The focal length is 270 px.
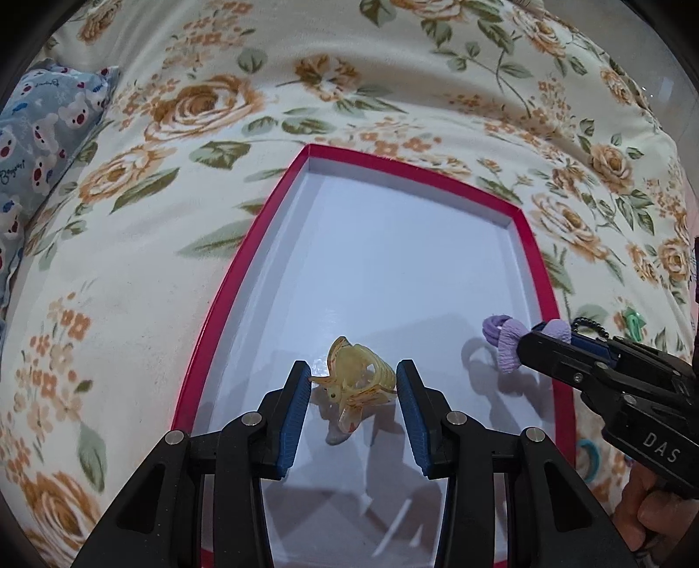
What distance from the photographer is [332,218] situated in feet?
0.642

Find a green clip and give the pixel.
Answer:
(632, 322)

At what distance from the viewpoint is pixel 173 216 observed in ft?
0.645

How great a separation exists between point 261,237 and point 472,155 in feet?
1.011

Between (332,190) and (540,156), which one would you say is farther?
(540,156)

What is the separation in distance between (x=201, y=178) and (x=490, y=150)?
1.274 ft

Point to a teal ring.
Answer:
(588,459)

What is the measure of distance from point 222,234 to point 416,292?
0.473 ft

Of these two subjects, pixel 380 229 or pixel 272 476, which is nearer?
pixel 272 476

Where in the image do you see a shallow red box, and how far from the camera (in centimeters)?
(227, 280), 12.5 centimeters

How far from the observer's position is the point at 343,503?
0.340 ft

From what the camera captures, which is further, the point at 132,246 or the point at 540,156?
the point at 540,156

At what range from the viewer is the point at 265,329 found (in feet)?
0.470

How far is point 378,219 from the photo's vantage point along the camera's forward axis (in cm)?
20.3

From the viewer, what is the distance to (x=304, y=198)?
7.97 inches

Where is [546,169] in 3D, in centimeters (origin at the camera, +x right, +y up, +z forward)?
(33.3, 22.3, 33.7)

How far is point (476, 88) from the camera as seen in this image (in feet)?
1.039

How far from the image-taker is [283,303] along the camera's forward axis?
154 mm

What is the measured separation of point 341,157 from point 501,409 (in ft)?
0.750

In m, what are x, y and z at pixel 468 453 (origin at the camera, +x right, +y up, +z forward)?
(0.032, -0.043, 0.061)
